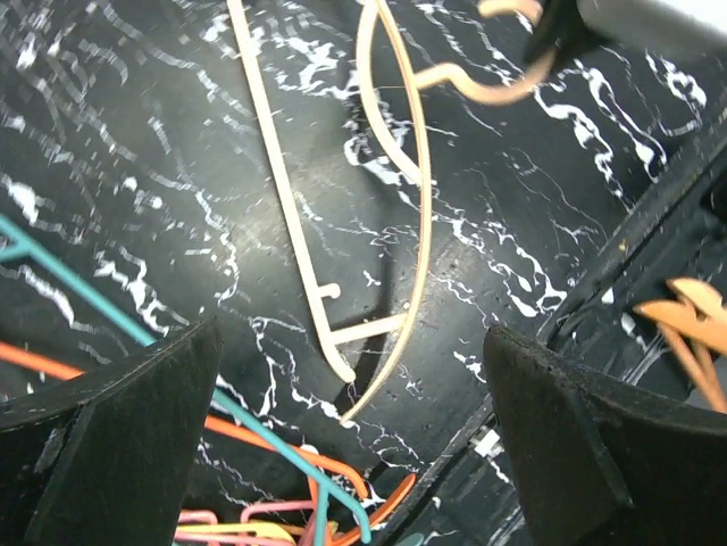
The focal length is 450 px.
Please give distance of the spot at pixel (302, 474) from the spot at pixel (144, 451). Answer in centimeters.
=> Approximately 24.9 centimeters.
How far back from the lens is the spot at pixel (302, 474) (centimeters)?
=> Approximately 32.3 centimeters.
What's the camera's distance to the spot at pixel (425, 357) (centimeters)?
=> Approximately 34.3 centimeters.
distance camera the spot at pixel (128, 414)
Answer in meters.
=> Approximately 0.091 meters.
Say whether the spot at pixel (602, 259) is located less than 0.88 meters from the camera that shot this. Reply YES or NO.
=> YES.
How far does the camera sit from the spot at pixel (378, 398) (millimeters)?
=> Approximately 336 millimeters.
